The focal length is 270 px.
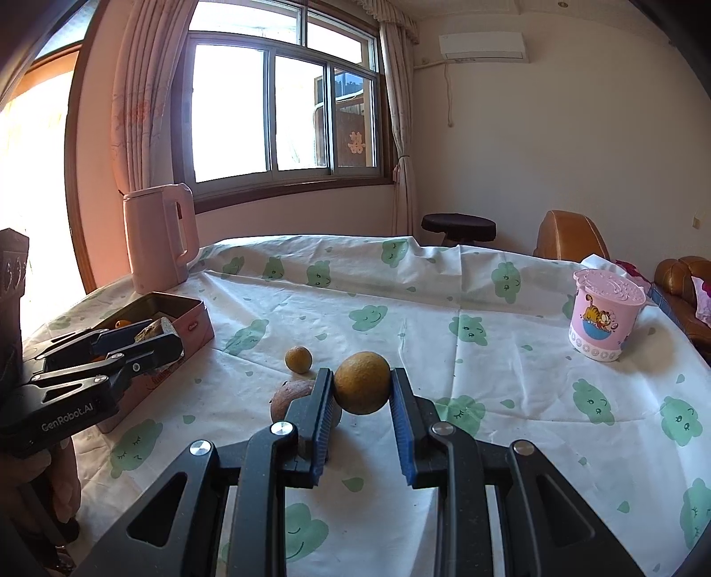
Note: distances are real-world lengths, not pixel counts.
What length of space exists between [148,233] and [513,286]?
2.112 feet

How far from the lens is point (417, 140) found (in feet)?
7.23

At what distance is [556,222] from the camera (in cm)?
101.7

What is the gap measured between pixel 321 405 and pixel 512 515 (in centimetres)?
7.3

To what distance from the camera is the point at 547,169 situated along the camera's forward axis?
5.354 feet

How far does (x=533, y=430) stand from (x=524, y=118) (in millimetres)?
2491

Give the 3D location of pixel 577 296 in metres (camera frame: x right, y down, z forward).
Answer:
(0.261, -0.011, 0.247)

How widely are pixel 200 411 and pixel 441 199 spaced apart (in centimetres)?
256.0

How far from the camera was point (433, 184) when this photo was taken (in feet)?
7.60

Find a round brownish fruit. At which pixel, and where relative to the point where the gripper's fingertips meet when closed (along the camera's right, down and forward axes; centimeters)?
(362, 382), offset (0.1, -0.6, -2.2)

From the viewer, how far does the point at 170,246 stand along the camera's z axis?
0.45 meters

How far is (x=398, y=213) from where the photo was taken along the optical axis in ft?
7.59

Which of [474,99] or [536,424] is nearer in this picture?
[536,424]

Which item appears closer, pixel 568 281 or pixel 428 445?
pixel 428 445

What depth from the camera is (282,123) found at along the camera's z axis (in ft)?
4.55

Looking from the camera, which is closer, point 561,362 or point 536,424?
point 536,424

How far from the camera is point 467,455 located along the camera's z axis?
0.06 meters

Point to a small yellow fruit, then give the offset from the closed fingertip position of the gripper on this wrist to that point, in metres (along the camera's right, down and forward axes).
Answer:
(298, 358), offset (-0.056, 0.012, 0.115)

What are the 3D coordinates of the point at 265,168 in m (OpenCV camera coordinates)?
(-0.549, -0.809, 1.400)
